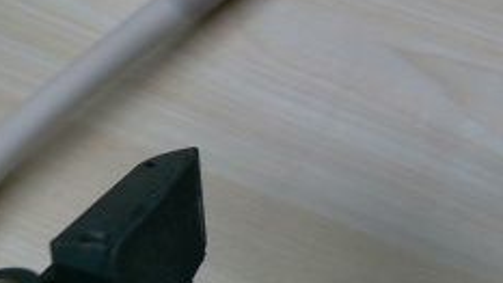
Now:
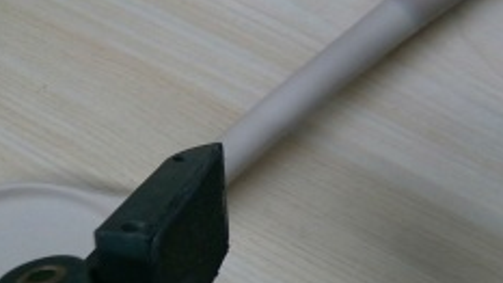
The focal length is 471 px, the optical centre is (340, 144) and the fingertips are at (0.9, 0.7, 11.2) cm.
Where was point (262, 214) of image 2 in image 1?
[52, 198]
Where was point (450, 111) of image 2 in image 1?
[228, 91]
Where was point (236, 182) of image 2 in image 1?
[20, 168]
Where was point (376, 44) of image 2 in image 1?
[149, 31]
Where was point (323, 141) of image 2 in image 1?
[112, 126]
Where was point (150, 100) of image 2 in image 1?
out of view
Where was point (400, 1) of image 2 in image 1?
out of view
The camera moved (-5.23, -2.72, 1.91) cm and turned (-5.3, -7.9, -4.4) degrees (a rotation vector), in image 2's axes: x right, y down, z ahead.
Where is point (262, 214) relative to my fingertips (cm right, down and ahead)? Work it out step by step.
In image 1: (52, 198)
Lens distortion: small
Without the rotation = (52, 198) rotated by (5.3, 7.9, 4.4) degrees = (134, 134)
Parallax in x = 134 - 262 = -128 px
Pixels from centre = 134 - 340 = -206 px
Depth = (focal length · move right - pixels from centre · move ahead) / parallax = (471 · (-5.23) - (-206) · 1.91) / (-128) = (-2463.33 - (-393.46)) / (-128) = -2069.87 / (-128) = 16.2 cm
Right of the camera = (x - centre x) · depth / focal length = (262 - 340) · 16.2 / 471 = -2.7 cm
Down from the camera = (y - centre y) · depth / focal length = (214 - 144) · 16.2 / 471 = 2.4 cm
From the fingertips = (right, down, depth) - fingertips = (-2.7, 2.4, 16.2) - (0.9, 0.7, 11.2) = (-3.6, 1.7, 5.0) cm
Between the fingers? no
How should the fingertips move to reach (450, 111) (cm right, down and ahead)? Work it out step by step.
In image 1: (228, 91)
Lens distortion: small
Without the rotation = (228, 91) rotated by (5.3, 7.9, 4.4) degrees = (300, 42)
Parallax in x = 300 - 450 = -150 px
Pixels from centre = 300 - 340 = -40 px
Depth = (focal length · move right - pixels from centre · move ahead) / parallax = (471 · (-5.23) - (-40) · 1.91) / (-150) = (-2463.33 - (-76.4)) / (-150) = -2386.93 / (-150) = 15.9 cm
Right of the camera = (x - centre x) · depth / focal length = (450 - 340) · 15.9 / 471 = 3.7 cm
Down from the camera = (y - centre y) · depth / focal length = (111 - 144) · 15.9 / 471 = -1.1 cm
From the fingertips = (right, down, depth) - fingertips = (3.7, -1.1, 15.9) - (0.9, 0.7, 11.2) = (2.8, -1.8, 4.7) cm
Between the fingers? no
